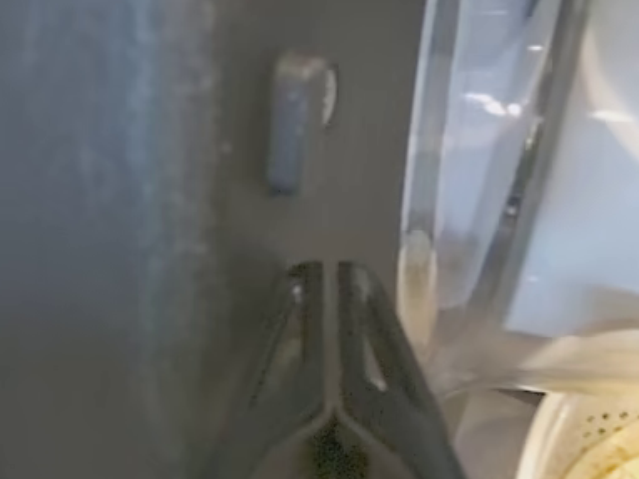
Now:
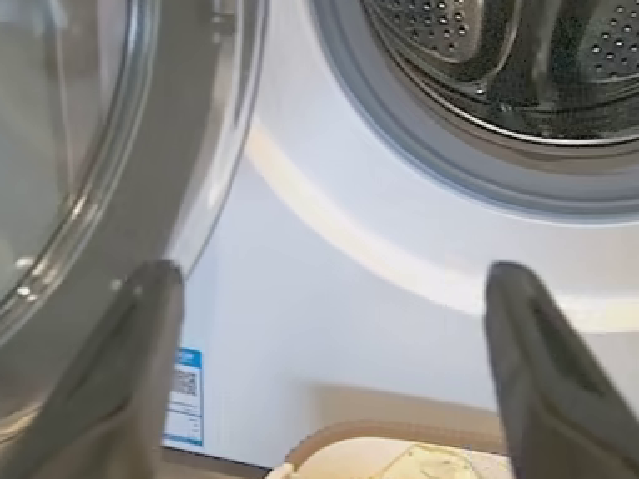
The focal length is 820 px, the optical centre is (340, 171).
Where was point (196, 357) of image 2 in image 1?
hidden
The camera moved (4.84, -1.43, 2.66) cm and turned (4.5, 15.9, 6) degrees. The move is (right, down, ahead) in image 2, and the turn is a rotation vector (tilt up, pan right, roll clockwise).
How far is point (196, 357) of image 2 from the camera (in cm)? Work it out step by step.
In image 1: hidden, so can't triangulate
Estimated depth ≈ 62.7 cm
